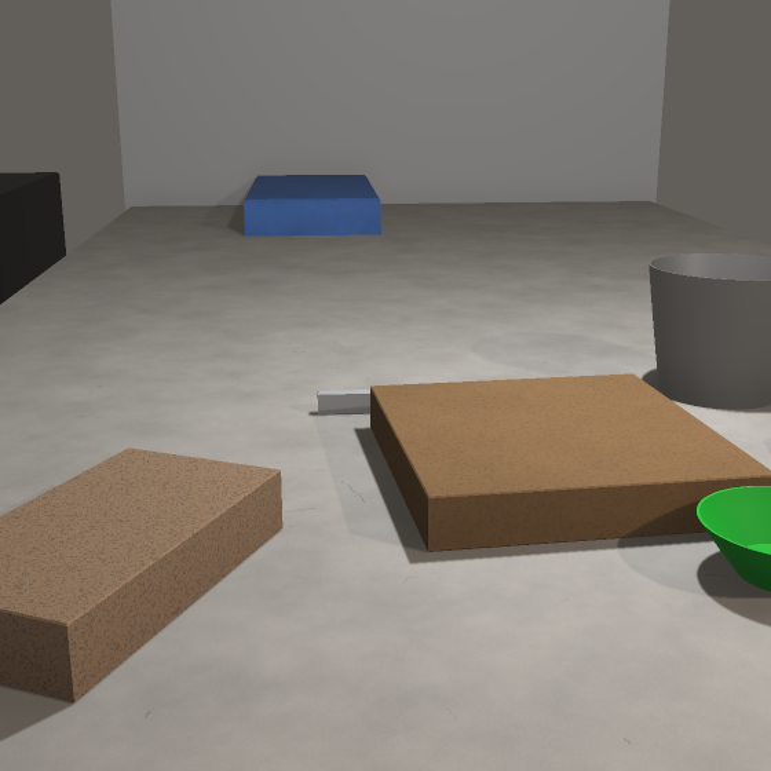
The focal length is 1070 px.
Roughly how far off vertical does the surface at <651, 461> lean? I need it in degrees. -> 90
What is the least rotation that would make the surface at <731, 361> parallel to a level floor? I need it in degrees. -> 82
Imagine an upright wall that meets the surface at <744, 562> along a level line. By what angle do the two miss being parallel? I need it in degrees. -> 37
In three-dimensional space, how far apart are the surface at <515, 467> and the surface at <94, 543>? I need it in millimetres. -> 222
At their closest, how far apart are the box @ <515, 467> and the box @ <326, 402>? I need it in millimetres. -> 30
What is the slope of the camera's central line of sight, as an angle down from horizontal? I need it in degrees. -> 16
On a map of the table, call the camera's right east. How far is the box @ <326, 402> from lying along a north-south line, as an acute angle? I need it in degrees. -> 85
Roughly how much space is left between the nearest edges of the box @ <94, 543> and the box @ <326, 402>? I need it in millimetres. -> 184
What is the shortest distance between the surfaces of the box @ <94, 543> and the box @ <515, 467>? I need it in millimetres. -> 70
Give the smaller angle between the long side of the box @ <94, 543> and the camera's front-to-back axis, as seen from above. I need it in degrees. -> 22
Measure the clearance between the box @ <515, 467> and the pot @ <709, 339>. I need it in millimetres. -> 46
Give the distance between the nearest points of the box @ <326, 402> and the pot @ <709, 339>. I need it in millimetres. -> 204
